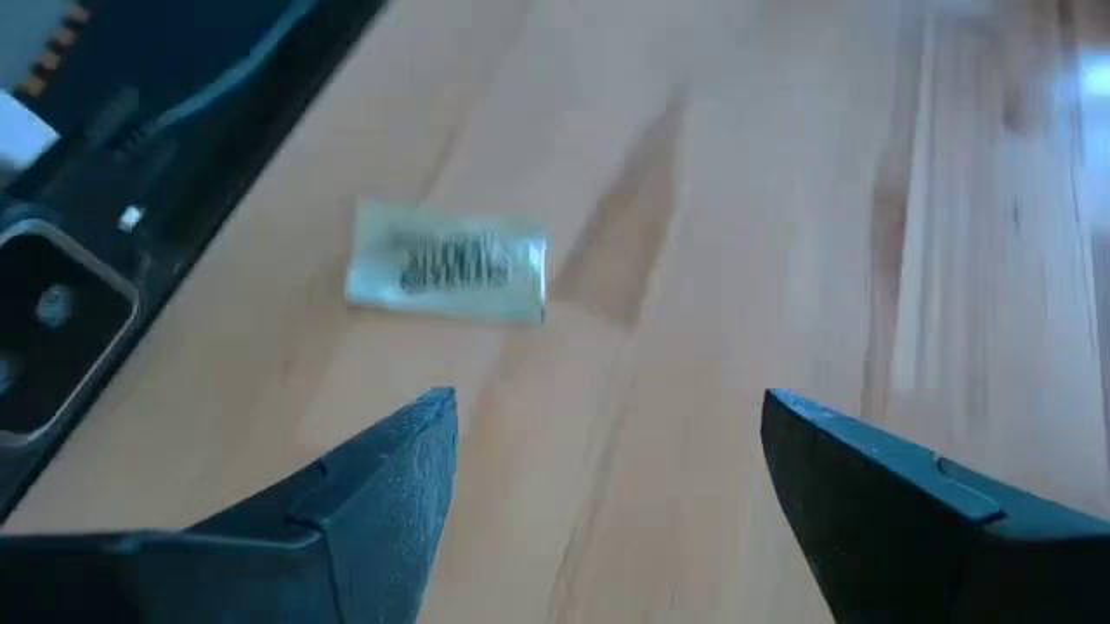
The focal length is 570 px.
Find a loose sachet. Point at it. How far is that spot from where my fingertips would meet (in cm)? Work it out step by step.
Where the fingertips would meet: at (617, 410), depth: about 10.9 cm
Loose sachet: at (448, 262), depth: about 18.1 cm
Ahead = object depth - fingertip depth = 18.1 - 10.9 = 7.2 cm
Right of the fingertips: about -4.7 cm
Down from the fingertips: about -3.5 cm
Total distance = sqrt(ahead^2 + right^2 + down^2) = sqrt(7.2^2 + (-4.7)^2 + (-3.5)^2) = 9.3 cm
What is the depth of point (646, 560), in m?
0.160
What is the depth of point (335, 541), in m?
0.061
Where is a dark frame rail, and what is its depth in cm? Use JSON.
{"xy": [141, 156], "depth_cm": 16.7}
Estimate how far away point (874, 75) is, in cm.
25.3
